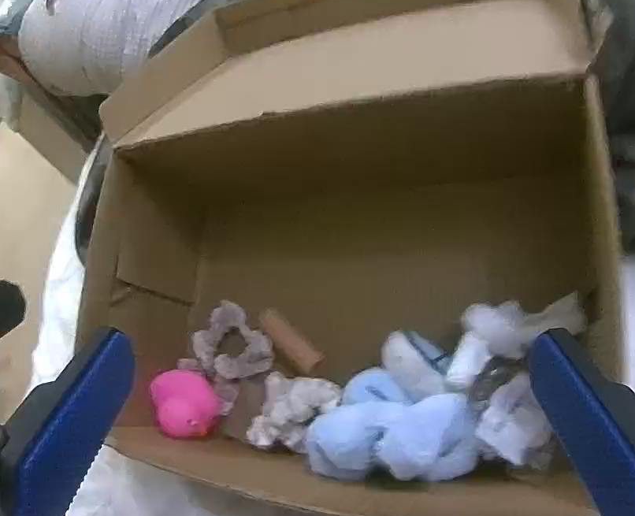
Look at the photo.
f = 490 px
Question: Depth to the white knotted cloth at (x=506, y=324), please. Use m. A rough figure will do.
Answer: About 0.24 m.

Question: Can you tell how far the open cardboard box at (x=380, y=163) is from the camera in m? A rough figure will do.
Answer: Somewhere near 0.28 m.

Question: Let me know the depth of the tan sponge at (x=291, y=340). Use m. A rough figure will do.
Answer: Roughly 0.31 m from the viewpoint.

Question: If I'm looking through this camera, how far away is the cream scrunchie at (x=293, y=411) in m? A rough figure will do.
Answer: About 0.27 m.

Question: Estimate depth: the grey-pink scrunchie at (x=234, y=348). Use m. A rough figure will do.
Answer: Roughly 0.33 m.

Question: The pink soft toy at (x=184, y=403) to the open cardboard box at (x=380, y=163), how far in m? A rough figure will do.
Answer: roughly 0.19 m

Question: Point (x=532, y=85) — depth in m? A rough figure will do.
Answer: 0.18 m from the camera.

Question: Depth-wise, which is further back, point (x=630, y=457) or the pink soft toy at (x=184, y=403)?
Answer: I think the pink soft toy at (x=184, y=403).

